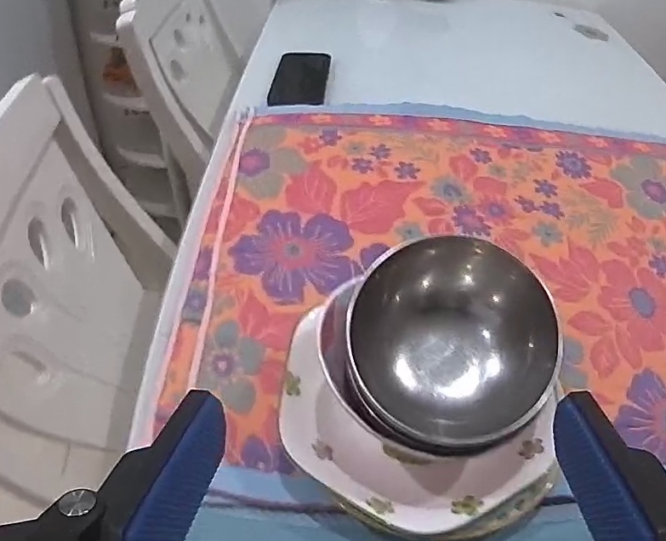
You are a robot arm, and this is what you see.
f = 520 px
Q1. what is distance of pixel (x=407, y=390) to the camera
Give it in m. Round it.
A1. It's about 0.28 m away.

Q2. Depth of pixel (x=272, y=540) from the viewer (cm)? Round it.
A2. It's roughly 31 cm from the lens.

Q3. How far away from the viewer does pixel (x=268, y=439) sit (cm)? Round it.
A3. I'd say 36 cm.

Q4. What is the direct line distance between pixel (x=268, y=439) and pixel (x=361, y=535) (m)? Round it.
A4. About 0.09 m apart.

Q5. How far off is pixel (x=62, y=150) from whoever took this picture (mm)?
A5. About 480 mm from the camera.

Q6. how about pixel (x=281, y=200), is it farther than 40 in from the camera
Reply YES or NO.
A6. NO

